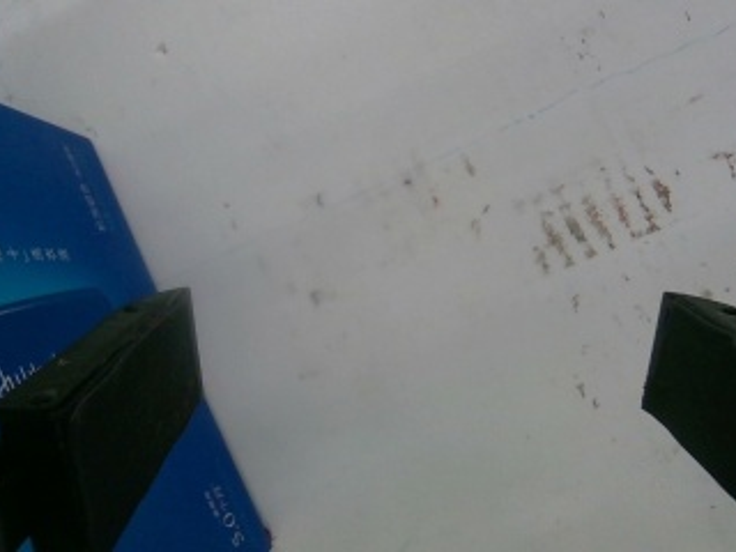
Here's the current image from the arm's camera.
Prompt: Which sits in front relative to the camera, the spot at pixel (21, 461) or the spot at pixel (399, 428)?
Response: the spot at pixel (21, 461)

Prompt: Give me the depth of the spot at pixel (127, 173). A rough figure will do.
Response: 27cm

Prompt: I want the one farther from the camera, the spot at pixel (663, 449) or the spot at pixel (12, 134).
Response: the spot at pixel (663, 449)

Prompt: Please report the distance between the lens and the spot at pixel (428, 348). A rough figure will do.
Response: 26cm

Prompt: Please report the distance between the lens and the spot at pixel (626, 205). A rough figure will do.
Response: 25cm

